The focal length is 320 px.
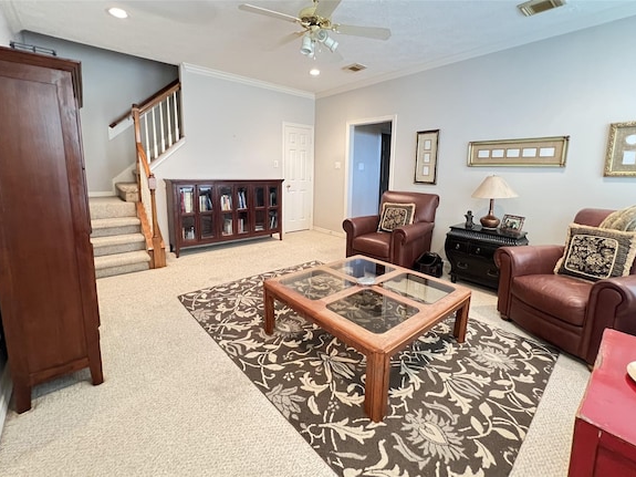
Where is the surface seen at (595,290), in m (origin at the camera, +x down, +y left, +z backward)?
(0.32, -1.70, -1.87)

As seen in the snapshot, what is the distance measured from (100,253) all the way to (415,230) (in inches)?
141

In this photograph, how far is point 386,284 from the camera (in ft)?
7.57

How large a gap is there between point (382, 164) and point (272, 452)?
19.7 ft

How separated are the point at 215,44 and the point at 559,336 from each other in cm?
436

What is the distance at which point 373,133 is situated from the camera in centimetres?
589

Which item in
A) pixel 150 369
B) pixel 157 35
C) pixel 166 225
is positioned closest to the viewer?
pixel 150 369

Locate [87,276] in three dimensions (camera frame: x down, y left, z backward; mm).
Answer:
(201, 1227, -1736)

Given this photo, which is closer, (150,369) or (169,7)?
(150,369)

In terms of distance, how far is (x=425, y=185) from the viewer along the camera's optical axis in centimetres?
424

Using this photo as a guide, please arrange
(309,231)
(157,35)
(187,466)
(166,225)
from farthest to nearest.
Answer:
(309,231) > (166,225) > (157,35) > (187,466)

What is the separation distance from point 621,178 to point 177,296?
13.7 ft

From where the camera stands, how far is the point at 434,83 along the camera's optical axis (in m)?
3.98

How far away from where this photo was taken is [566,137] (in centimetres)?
295

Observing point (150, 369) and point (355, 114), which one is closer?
point (150, 369)

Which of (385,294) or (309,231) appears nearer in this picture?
(385,294)

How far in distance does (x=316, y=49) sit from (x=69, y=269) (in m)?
3.22

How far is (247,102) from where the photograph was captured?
5.16 metres

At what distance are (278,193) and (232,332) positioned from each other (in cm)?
324

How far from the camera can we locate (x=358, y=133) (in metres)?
5.56

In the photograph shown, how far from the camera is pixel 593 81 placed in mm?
2763

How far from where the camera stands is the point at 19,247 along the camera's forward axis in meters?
1.54

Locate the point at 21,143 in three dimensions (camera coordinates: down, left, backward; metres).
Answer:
(-0.43, 1.34, -1.49)
